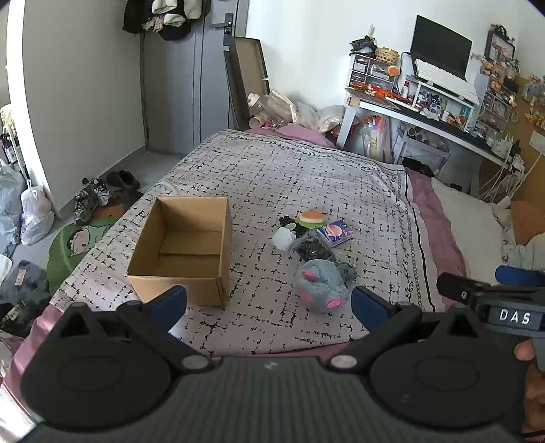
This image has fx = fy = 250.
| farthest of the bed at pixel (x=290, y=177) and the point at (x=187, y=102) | the point at (x=187, y=102) |
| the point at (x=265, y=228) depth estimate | 0.555 meters |
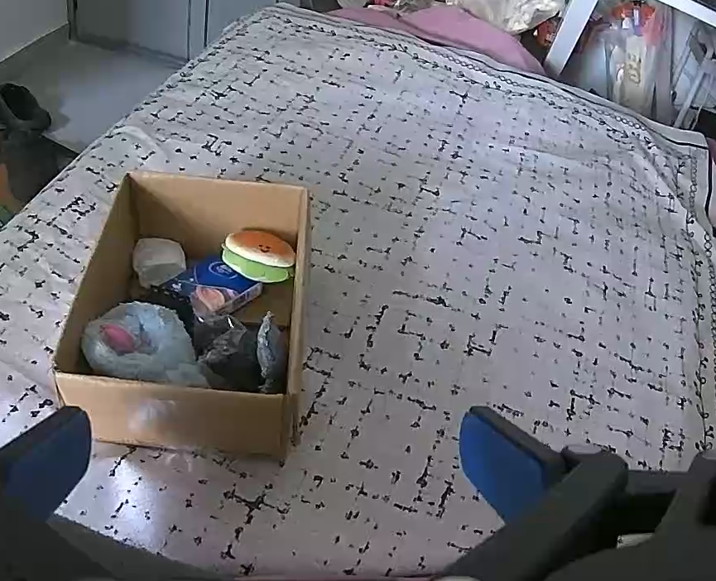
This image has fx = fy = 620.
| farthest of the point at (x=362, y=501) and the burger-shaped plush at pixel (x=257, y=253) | the burger-shaped plush at pixel (x=257, y=253) |
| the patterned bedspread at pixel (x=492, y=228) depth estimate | 0.608 meters |
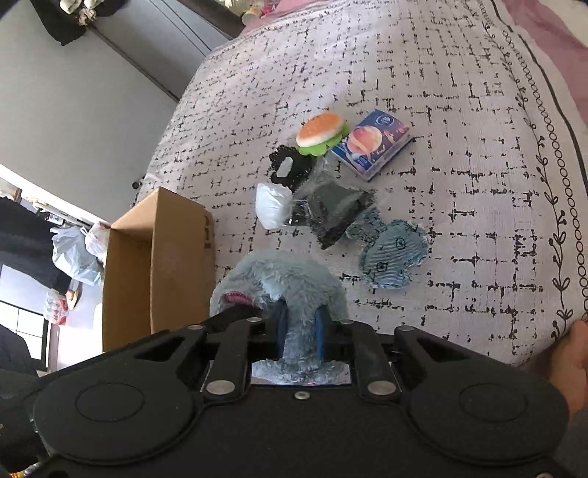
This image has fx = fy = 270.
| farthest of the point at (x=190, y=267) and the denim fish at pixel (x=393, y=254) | the point at (x=190, y=267) |
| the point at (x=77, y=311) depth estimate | 1.478 meters |
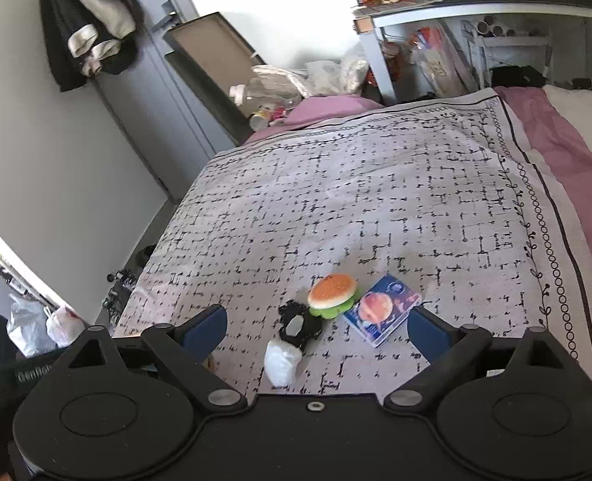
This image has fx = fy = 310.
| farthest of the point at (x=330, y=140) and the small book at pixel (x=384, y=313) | the point at (x=330, y=140) |
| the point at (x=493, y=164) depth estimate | 0.399 meters |
